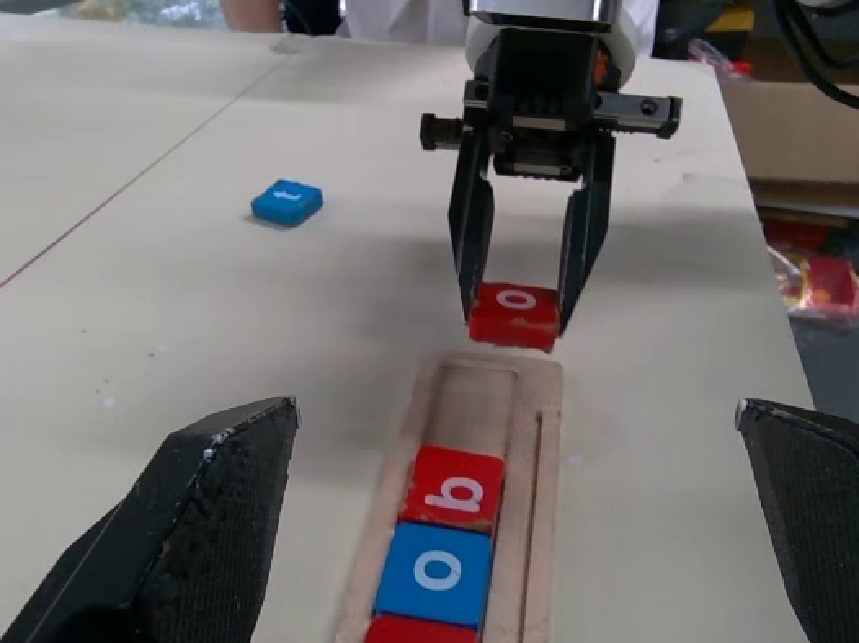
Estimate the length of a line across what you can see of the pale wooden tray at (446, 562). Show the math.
Actual size ~ 6.0 cm
Edge pixels: (356, 556), (550, 569)
Size in pixels = sqrt((550 - 356)**2 + (569 - 556)**2) = 194 px
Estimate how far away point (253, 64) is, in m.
0.556
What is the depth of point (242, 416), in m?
0.085
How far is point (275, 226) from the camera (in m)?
0.353
